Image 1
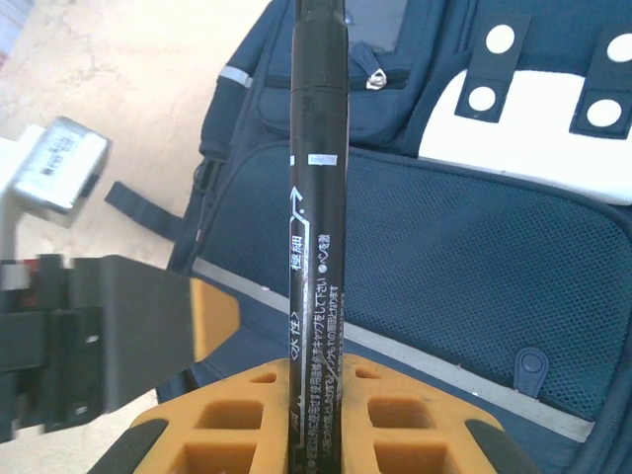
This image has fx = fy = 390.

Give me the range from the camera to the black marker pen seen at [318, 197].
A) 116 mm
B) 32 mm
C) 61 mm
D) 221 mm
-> C
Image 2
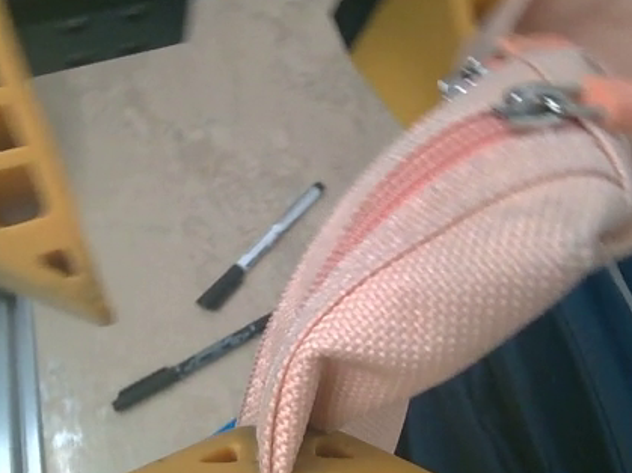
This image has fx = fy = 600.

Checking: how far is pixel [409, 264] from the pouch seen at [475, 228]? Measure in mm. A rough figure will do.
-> 8 mm
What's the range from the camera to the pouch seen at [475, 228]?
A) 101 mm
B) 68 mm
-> B
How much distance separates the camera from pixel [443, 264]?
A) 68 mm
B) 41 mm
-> A
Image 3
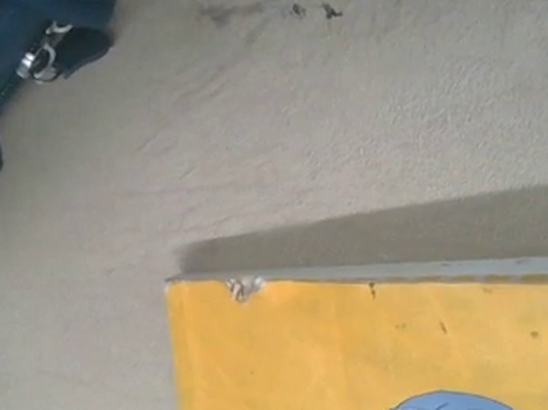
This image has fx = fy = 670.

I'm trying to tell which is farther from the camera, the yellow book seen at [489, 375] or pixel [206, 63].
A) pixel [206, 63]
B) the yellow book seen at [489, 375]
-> A
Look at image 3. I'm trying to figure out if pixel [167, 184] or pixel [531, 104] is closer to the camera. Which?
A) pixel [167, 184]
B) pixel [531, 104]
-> B
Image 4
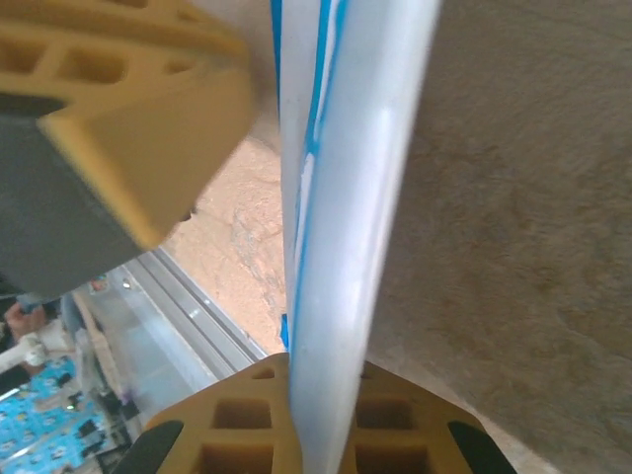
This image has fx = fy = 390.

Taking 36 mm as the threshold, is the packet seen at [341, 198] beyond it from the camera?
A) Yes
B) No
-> A
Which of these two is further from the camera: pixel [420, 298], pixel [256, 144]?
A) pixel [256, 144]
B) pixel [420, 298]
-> A
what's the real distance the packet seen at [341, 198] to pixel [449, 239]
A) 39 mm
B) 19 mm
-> A
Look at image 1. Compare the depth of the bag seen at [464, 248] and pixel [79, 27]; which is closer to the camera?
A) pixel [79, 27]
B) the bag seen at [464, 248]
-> B
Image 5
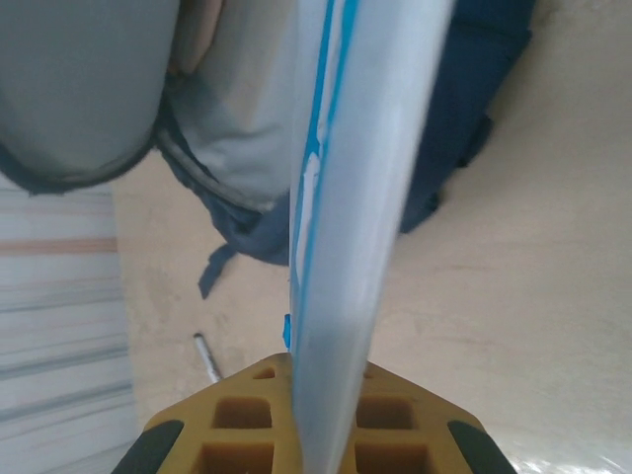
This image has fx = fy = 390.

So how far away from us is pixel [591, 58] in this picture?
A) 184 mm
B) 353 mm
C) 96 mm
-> A
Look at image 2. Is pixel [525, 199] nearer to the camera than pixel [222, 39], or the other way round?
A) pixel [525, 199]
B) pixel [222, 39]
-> A
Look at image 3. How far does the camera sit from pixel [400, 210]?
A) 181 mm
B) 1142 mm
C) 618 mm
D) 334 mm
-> A
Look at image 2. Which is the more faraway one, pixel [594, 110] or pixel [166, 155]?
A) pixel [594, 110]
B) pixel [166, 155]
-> B
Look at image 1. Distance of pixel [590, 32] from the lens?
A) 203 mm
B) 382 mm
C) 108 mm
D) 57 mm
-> A
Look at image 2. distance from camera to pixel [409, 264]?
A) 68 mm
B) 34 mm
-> A
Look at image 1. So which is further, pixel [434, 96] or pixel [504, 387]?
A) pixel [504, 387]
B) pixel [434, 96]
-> B
